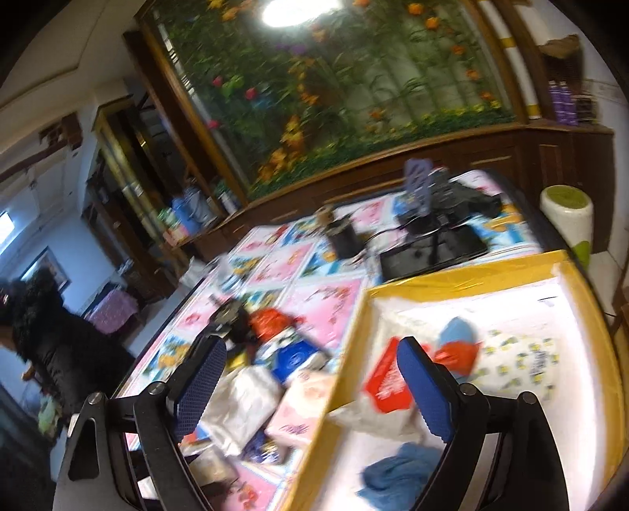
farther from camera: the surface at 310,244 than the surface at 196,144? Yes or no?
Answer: No.
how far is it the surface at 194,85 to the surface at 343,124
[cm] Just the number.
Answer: 108.5
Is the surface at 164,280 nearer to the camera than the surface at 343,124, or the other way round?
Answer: surface at 343,124
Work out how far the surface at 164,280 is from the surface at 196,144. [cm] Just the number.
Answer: 254.4
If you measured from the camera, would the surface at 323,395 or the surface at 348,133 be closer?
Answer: surface at 323,395
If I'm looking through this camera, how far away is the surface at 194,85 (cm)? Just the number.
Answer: 114.6
